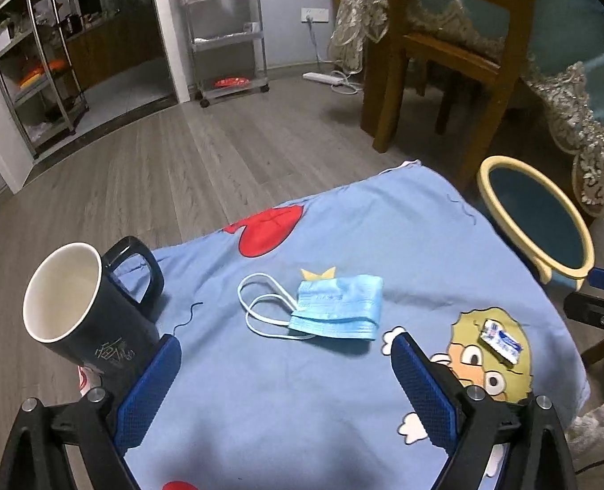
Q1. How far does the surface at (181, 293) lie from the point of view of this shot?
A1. Around 243 millimetres.

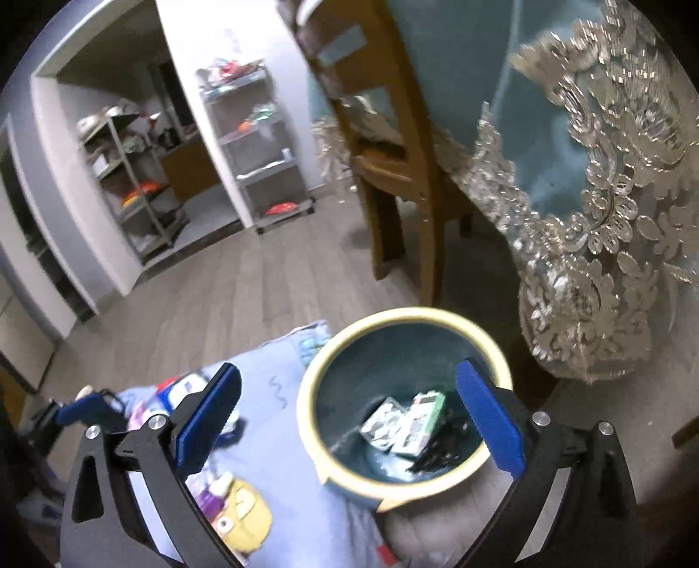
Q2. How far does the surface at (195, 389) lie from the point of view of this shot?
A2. Around 338 millimetres.

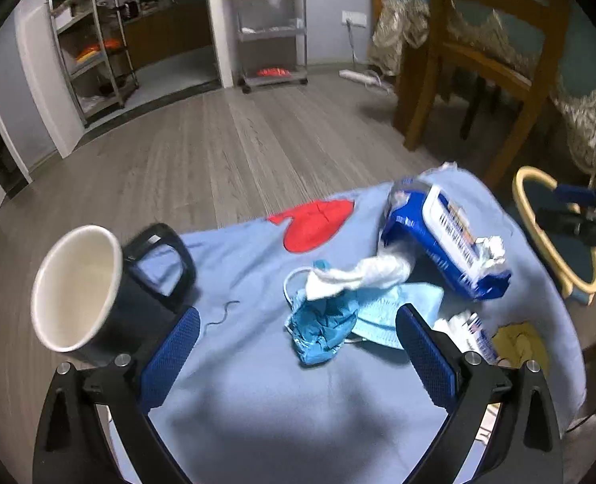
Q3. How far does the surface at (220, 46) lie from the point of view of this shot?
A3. Around 919 millimetres.

